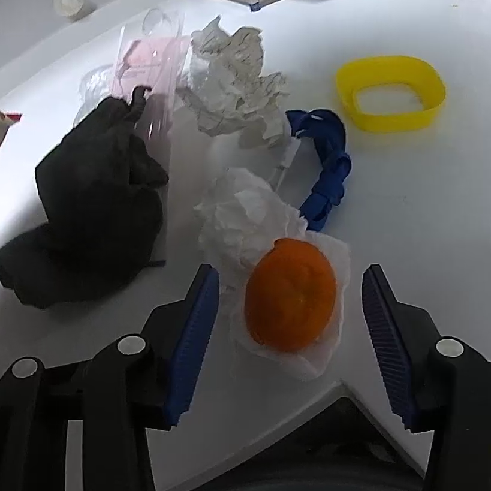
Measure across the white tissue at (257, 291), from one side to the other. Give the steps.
Real size ~ 5.9 cm
Opposite edges: (230, 327), (306, 228)
Size in the image = sqrt((306 - 230)**2 + (327 - 228)**2) = 125 px
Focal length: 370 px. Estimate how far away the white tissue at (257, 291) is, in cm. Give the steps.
Depth = focal length * real size / size in the image = 370 * 5.9 / 125 = 17.5 cm
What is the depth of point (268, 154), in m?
0.232
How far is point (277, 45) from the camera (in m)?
0.333
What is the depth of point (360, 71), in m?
0.257
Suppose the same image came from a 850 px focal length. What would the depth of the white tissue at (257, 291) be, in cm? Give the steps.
Depth = focal length * real size / size in the image = 850 * 5.9 / 125 = 40.1 cm
